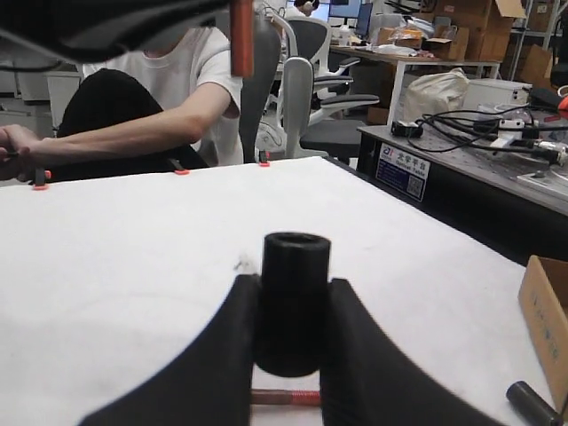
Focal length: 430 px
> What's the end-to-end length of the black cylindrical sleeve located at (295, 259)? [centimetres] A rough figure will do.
Roughly 3 centimetres.
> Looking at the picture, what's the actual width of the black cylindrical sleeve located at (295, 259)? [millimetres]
16 millimetres, roughly.
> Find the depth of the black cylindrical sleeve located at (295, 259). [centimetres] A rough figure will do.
I'd estimate 10 centimetres.
